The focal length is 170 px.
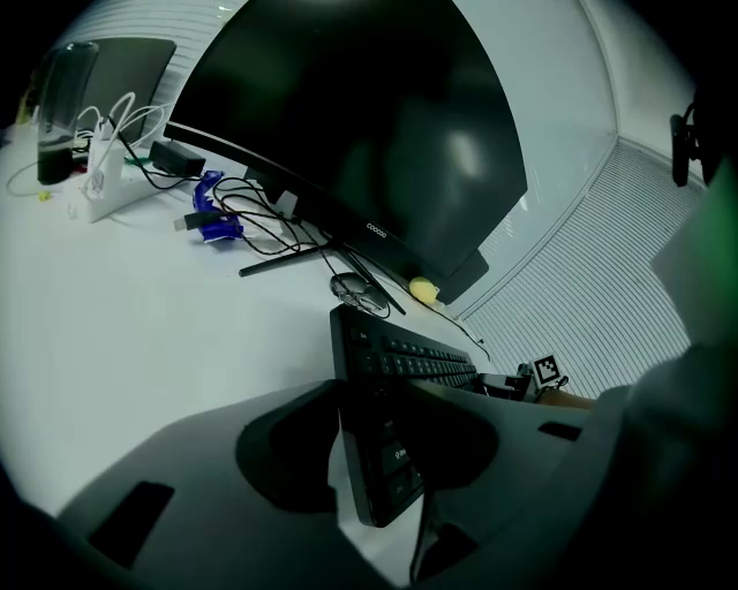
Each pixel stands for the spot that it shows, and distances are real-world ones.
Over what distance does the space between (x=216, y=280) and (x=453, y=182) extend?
381mm

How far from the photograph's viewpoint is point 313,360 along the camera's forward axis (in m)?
0.177

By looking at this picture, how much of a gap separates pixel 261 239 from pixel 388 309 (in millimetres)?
267

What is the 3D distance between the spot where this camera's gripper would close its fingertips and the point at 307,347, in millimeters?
103

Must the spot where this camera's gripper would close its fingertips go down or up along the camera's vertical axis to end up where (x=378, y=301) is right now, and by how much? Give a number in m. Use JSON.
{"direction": "up", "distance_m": 0.041}

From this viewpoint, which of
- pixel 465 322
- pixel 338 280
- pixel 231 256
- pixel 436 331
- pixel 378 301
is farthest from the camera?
pixel 465 322

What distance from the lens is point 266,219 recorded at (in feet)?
0.760

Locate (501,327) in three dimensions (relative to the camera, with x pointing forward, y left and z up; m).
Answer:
(0.704, -0.642, -0.160)

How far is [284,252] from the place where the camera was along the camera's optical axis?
9.82 inches

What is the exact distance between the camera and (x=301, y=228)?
326 millimetres

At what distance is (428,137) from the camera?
7.45 inches

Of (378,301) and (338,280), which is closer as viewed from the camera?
(338,280)

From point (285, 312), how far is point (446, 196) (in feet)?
1.062

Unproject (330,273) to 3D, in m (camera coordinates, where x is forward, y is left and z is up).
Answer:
(0.310, 0.065, 0.038)

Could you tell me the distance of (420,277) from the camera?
1.831ft

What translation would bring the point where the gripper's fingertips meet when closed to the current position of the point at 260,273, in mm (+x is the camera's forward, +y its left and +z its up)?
(93, 145, 80)

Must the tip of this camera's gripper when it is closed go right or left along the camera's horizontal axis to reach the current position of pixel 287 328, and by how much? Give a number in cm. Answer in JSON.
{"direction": "left", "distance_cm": 9.5}

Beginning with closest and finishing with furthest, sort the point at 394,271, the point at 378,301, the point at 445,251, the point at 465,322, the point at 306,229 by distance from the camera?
the point at 378,301 → the point at 306,229 → the point at 445,251 → the point at 394,271 → the point at 465,322

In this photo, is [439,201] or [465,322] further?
[465,322]

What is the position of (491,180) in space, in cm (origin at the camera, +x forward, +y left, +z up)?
(28.0, -26.3, 24.1)

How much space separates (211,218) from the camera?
0.148 metres

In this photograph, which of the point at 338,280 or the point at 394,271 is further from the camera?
the point at 394,271

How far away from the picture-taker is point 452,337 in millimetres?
534

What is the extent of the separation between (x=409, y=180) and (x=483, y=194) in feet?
0.659

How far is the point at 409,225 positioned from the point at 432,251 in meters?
0.110

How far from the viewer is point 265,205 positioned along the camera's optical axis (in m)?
0.258

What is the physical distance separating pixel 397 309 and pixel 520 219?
26.29 inches
